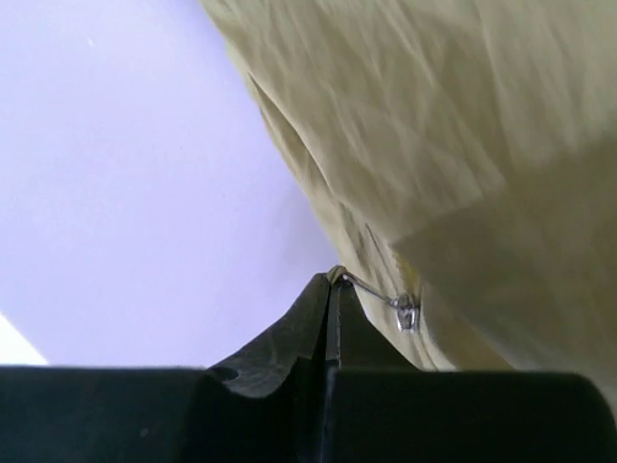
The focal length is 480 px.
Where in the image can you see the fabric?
(500, 94)

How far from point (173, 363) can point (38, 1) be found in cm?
57.3

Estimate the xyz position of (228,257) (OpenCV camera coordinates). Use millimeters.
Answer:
(-124, 41, 766)

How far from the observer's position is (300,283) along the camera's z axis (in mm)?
772

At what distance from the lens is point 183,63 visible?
28.73 inches

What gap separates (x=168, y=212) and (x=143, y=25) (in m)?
0.279

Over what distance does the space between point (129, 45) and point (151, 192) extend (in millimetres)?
219

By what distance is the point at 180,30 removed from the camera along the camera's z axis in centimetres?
72.4

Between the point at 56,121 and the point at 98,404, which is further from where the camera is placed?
the point at 56,121

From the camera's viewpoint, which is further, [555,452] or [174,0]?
[174,0]

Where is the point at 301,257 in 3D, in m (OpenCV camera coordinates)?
(-0.009, 0.041, 0.767)

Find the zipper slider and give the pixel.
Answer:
(404, 312)

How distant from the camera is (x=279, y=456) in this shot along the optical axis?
5.7cm

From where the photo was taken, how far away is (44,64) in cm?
73.0

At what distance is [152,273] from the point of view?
2.520 feet

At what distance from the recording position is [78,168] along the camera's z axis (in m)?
0.748

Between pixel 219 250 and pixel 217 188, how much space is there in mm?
97

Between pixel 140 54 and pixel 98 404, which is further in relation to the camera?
pixel 140 54

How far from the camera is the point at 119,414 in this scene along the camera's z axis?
33 millimetres
